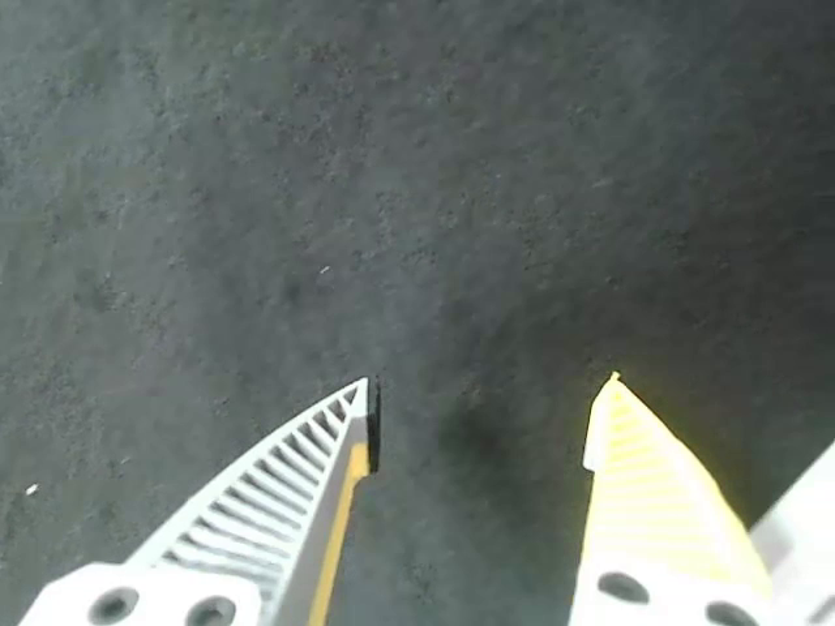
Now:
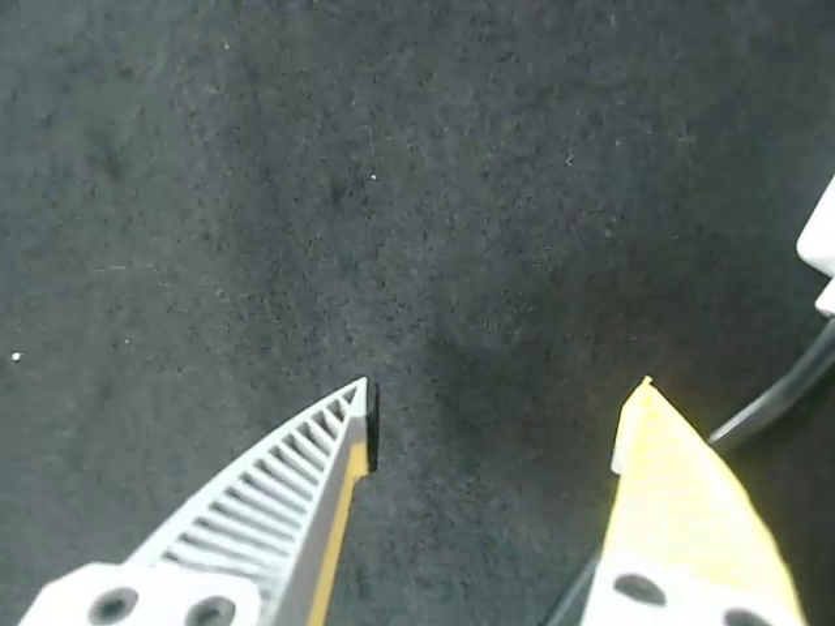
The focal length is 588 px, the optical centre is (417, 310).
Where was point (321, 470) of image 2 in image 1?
on the gripper
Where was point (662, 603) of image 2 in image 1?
on the gripper
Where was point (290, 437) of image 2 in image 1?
on the gripper
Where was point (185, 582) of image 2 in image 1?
on the gripper
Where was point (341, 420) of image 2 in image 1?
on the gripper
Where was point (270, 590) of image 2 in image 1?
on the gripper
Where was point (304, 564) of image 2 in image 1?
on the gripper
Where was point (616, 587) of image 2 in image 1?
on the gripper
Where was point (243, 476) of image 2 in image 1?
on the gripper
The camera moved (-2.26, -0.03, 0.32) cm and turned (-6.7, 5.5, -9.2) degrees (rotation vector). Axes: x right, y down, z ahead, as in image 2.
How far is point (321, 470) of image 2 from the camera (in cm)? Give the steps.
Same point in image 1: it moves with the camera, so can't triangulate
Estimated depth ≈ 10.5 cm
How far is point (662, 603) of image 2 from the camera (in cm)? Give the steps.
Same point in image 1: it moves with the camera, so can't triangulate
Estimated depth ≈ 7.5 cm
